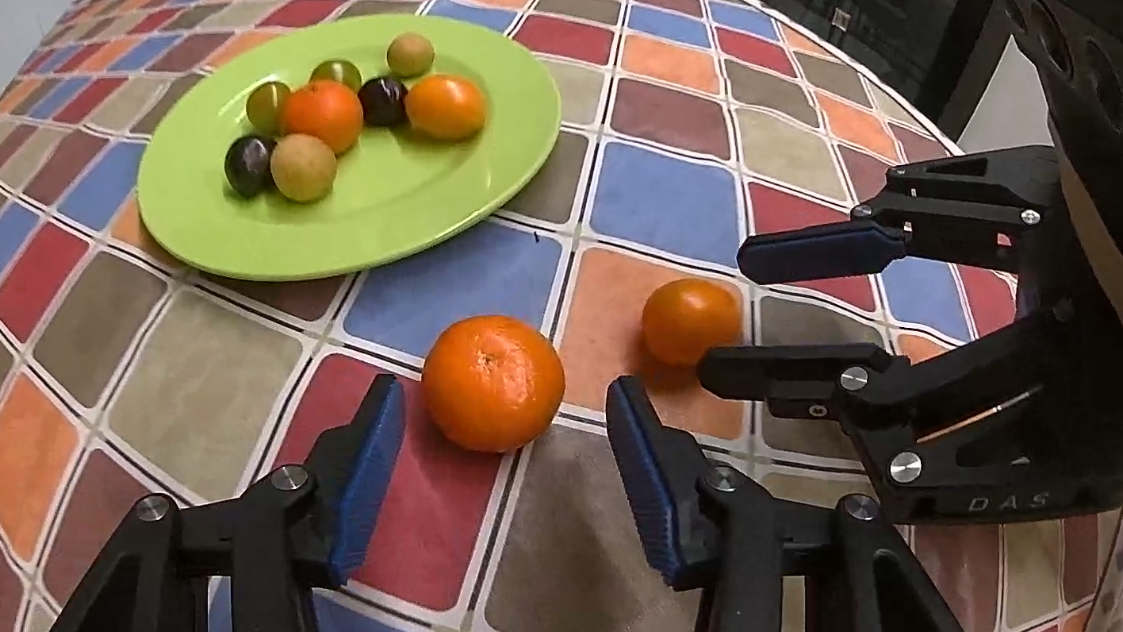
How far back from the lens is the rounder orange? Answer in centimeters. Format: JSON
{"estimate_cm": 12.2}
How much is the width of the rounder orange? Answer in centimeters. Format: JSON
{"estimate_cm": 4.0}
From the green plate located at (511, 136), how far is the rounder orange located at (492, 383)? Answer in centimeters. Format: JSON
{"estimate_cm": 12.8}
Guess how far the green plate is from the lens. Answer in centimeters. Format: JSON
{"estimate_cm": 21.5}
